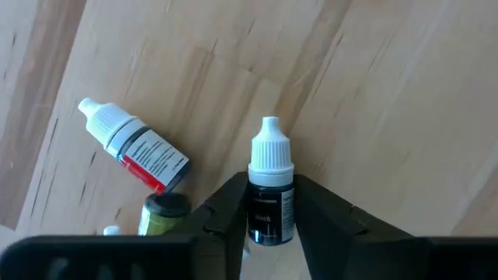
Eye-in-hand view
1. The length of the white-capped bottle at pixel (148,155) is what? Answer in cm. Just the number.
4.9
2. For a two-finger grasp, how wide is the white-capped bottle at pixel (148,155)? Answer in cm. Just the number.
1.6
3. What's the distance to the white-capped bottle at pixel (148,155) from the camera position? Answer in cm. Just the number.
8.8
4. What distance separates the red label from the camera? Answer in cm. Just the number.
8.8
